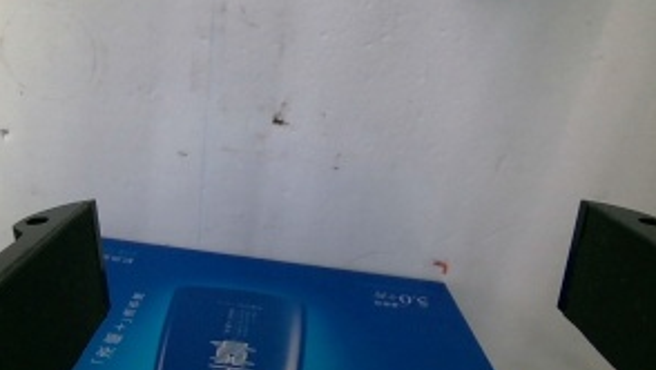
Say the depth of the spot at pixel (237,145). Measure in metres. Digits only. 0.273
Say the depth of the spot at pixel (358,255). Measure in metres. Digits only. 0.300
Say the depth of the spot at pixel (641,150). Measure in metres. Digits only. 0.294
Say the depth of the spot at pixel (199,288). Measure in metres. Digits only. 0.246
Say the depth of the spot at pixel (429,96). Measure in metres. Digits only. 0.274
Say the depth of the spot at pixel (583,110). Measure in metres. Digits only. 0.284
